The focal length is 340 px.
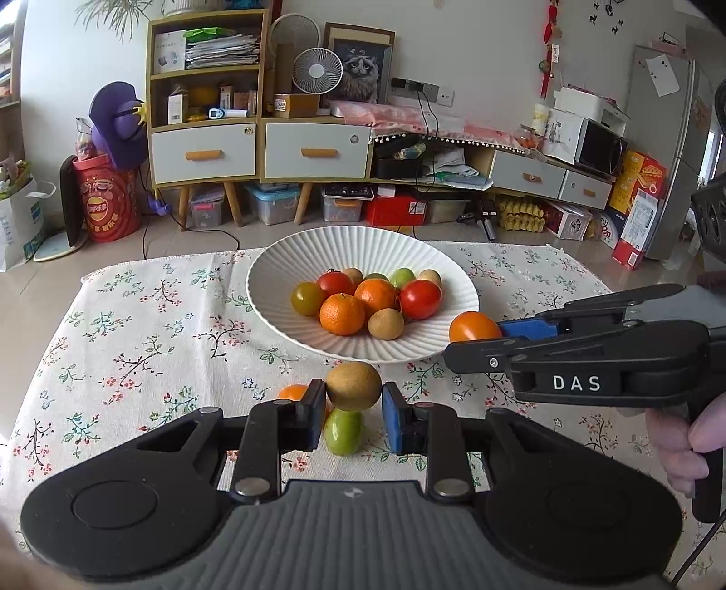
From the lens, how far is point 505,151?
3.868 ft

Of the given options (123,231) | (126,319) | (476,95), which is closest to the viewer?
(126,319)

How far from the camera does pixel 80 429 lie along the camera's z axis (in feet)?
0.603

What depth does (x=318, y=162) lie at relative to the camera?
3.522 ft

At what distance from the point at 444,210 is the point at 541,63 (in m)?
1.027

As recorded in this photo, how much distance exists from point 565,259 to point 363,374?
1.699ft

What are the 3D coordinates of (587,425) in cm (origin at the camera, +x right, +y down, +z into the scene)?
(21.0, 10.3, 23.7)

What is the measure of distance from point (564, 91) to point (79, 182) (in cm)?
219.7

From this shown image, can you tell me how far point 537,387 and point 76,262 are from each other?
135.2cm

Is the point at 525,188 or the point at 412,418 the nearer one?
the point at 412,418

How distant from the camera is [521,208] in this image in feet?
4.652

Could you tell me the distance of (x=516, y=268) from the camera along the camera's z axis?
0.448 m

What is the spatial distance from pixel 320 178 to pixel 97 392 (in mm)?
1045

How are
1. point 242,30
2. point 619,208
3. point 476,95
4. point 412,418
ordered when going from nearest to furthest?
point 412,418
point 242,30
point 476,95
point 619,208

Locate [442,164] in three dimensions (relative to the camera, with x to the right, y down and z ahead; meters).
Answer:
(0.351, -0.573, 1.206)

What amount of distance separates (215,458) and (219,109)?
1.154m

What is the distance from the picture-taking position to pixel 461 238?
1284 mm

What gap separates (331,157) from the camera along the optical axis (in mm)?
1072

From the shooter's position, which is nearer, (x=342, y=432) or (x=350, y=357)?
(x=342, y=432)

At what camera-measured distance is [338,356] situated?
22.1 centimetres

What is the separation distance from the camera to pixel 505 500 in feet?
0.171

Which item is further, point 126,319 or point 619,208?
point 619,208

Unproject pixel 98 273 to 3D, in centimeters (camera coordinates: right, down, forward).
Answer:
(-32.1, -4.7, 33.7)
